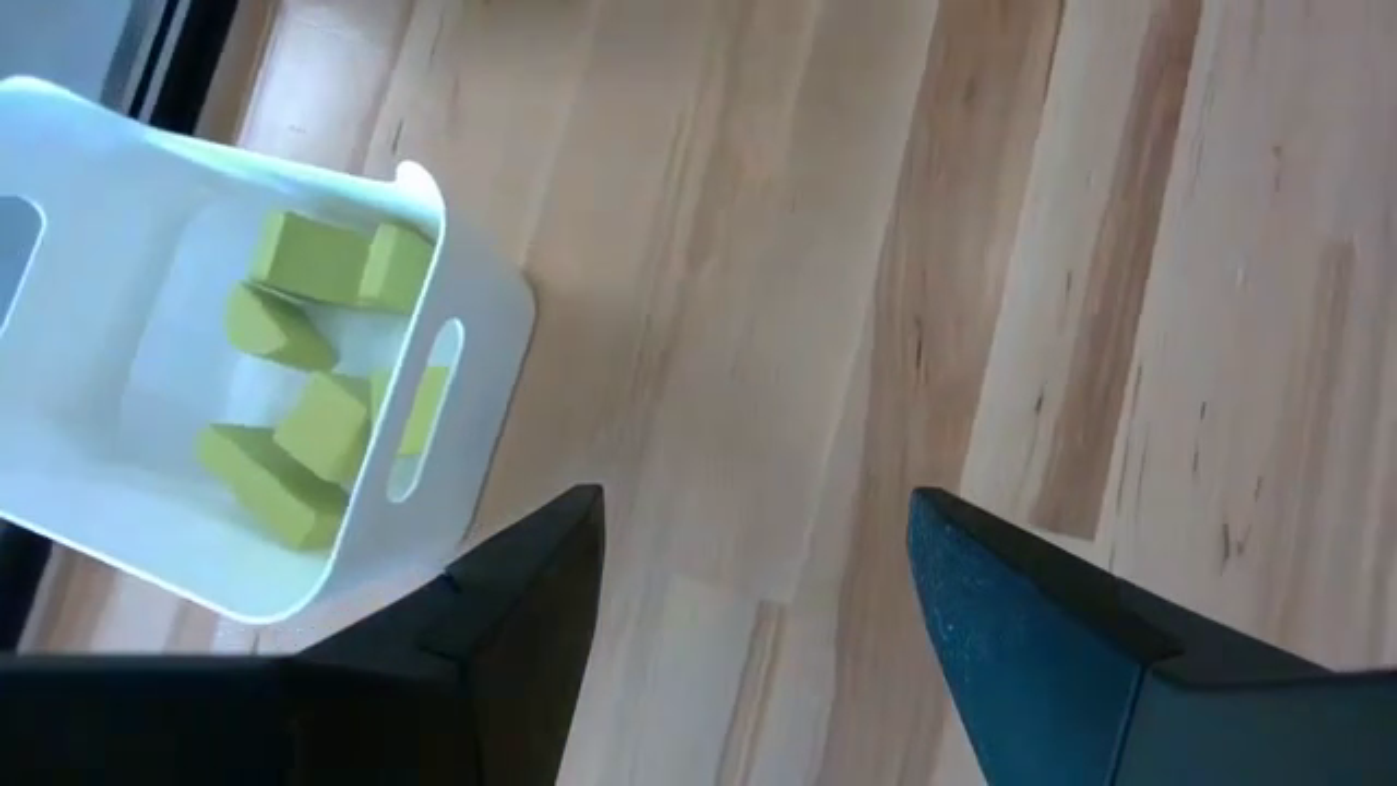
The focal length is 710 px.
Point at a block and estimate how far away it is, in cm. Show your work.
Pixel: (293, 503)
Opposite edges: (248, 510), (291, 458)
Span in pixels = √((291 - 248)² + (510 - 458)²) = 67 px
Real span ≈ 2.3 cm
Depth = focal length · real span / span in pixels = 710 · 2.3 / 67 = 24.4 cm
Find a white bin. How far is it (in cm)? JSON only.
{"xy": [123, 372], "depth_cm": 30.9}
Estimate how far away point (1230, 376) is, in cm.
22.7
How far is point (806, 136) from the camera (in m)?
0.268
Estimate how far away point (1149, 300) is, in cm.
23.6
